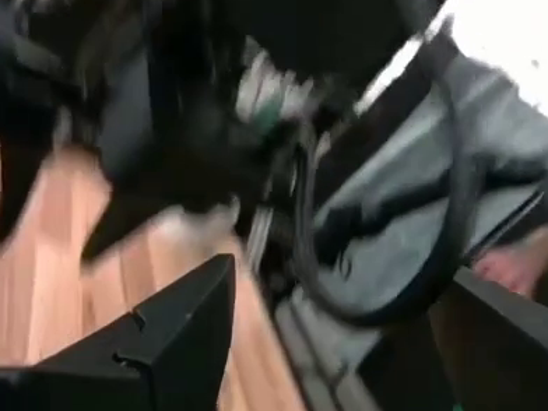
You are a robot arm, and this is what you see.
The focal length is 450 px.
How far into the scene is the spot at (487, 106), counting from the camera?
233.1 cm
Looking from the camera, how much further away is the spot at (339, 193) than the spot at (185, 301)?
252.4 cm
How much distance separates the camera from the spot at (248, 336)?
57.1 cm
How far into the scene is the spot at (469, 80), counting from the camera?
242.8 cm
